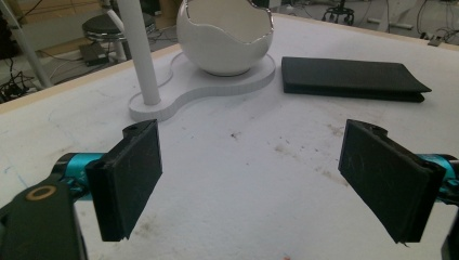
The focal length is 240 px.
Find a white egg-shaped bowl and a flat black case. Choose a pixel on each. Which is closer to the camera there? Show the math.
White egg-shaped bowl: pixel (224, 44), depth: about 28.6 cm
Flat black case: pixel (348, 79), depth: about 32.5 cm
Comparison: 28.6 < 32.5
Closer to the camera: white egg-shaped bowl
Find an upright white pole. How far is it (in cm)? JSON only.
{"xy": [136, 55], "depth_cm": 24.9}
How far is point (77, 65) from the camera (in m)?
1.92
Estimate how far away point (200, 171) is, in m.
0.22
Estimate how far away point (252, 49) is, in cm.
29.9
